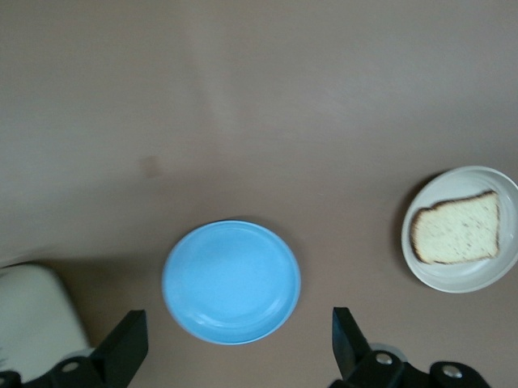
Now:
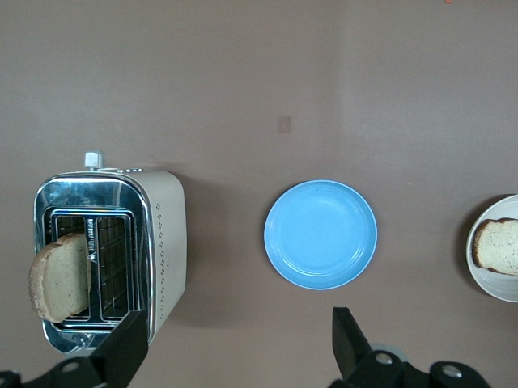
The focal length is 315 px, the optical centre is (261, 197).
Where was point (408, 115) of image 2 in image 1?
[296, 115]
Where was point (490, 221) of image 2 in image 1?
[421, 211]
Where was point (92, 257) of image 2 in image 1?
out of view
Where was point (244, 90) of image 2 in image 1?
[89, 140]
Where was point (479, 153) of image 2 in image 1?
[391, 136]
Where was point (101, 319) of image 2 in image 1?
out of view
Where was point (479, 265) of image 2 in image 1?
[423, 261]
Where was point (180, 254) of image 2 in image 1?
hidden
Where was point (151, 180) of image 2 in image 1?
out of view
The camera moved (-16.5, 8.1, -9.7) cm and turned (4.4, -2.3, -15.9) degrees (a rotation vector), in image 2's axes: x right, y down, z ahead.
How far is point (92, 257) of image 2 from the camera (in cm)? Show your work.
Same point in image 1: out of view, so can't triangulate
Estimated depth ≈ 39.7 cm
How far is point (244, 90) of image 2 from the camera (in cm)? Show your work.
Same point in image 1: (89, 140)
Lens distortion: small
Corrected for the turn = (89, 140) rotated by (-4.4, 2.3, 15.9) degrees = (125, 124)
Parallax in x = 125 - 244 = -119 px
Pixels from centre = 125 - 261 = -136 px
Depth = (focal length × move right - pixels from centre × move ahead) / parallax = (315 × (-16.5) - (-136) × (-9.7)) / (-119) = (-5197.5 - 1319.2) / (-119) = -6516.7 / (-119) = 54.8 cm
